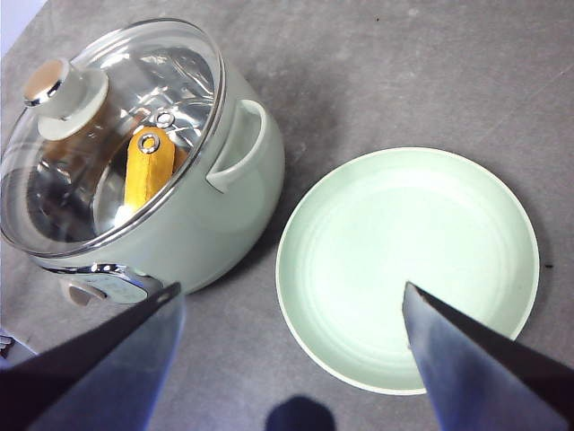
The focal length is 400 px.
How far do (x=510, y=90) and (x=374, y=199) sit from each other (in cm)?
15.9

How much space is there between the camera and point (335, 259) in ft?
1.180

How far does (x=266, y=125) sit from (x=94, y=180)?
23.8 centimetres

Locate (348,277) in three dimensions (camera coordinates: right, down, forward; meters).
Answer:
(0.047, 0.055, 0.348)

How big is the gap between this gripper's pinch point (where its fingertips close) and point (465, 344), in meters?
0.057

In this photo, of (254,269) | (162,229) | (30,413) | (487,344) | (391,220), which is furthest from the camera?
(254,269)

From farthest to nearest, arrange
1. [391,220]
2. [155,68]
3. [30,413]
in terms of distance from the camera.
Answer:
[155,68] → [391,220] → [30,413]

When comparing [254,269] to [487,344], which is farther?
[254,269]

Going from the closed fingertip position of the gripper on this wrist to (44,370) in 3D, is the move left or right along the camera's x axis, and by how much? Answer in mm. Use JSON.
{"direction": "left", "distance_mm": 47}

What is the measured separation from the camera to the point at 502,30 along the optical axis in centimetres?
40.2

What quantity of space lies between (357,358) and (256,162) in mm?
168

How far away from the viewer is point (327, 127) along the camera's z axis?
0.437m

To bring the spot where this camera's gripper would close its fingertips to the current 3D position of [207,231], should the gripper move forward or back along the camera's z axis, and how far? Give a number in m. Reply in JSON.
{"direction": "forward", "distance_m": 0.194}

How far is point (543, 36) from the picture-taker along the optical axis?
1.249ft

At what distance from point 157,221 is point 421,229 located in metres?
0.212

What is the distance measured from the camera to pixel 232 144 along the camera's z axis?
0.314 metres

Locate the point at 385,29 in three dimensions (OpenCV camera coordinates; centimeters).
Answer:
(10.5, -21.3, 46.7)

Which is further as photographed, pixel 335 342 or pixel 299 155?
pixel 299 155

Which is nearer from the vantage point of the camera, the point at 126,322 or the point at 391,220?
the point at 126,322

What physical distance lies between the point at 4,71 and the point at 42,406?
0.996m

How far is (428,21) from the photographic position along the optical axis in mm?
446

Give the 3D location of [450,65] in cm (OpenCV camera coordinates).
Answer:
(15.7, -14.9, 40.8)

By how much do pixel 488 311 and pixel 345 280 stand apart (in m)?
0.111

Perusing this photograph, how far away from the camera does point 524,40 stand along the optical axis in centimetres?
38.6

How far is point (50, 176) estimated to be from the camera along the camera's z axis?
392mm

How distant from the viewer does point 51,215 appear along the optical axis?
1.229ft

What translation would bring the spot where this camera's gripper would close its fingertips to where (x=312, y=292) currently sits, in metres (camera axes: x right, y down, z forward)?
(0.016, 0.042, 0.220)
